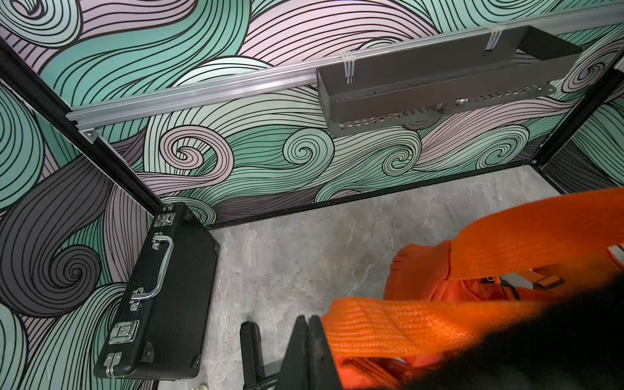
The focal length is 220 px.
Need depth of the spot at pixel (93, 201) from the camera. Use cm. 46.1
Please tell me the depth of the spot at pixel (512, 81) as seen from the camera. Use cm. 34.9
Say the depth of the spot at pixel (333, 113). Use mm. 354
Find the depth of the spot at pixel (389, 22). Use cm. 40.6
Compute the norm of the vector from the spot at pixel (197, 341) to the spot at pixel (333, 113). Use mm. 522
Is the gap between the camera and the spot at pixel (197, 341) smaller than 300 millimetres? No
